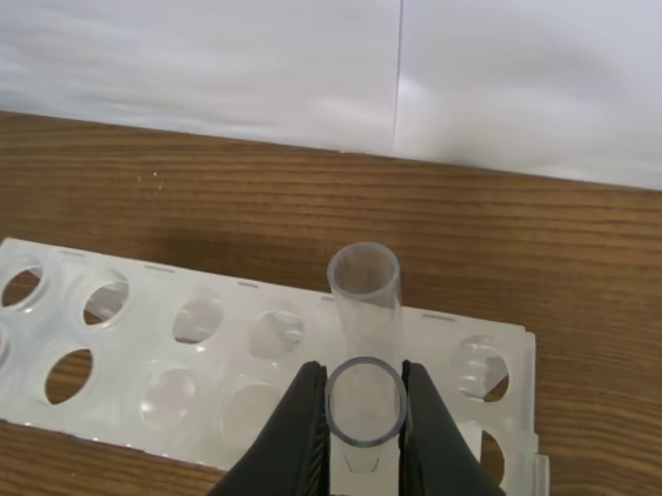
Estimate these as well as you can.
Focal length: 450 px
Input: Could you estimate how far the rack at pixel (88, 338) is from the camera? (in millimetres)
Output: About 147 millimetres.
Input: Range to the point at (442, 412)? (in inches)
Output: About 3.1 inches.
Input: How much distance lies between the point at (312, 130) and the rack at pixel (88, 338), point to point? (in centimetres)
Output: About 18.0 centimetres.
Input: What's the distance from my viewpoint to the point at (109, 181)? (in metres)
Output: About 0.299 metres.
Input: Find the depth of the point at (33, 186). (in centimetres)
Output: About 30.2 centimetres.
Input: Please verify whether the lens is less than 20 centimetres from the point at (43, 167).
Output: Nope.
